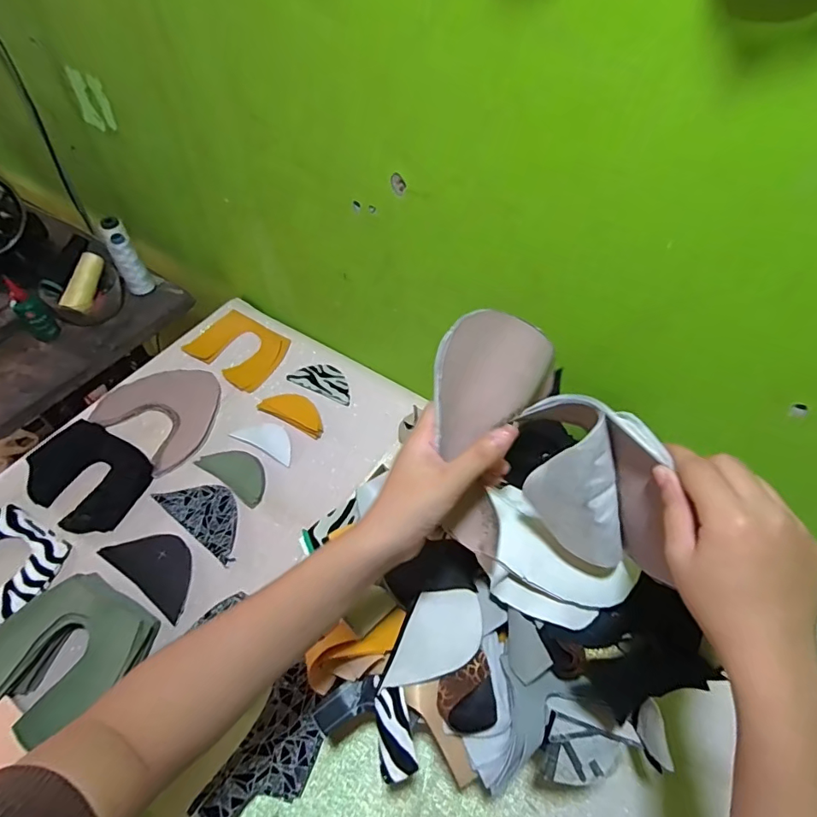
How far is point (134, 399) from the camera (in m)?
0.749
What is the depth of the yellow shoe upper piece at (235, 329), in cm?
83.2
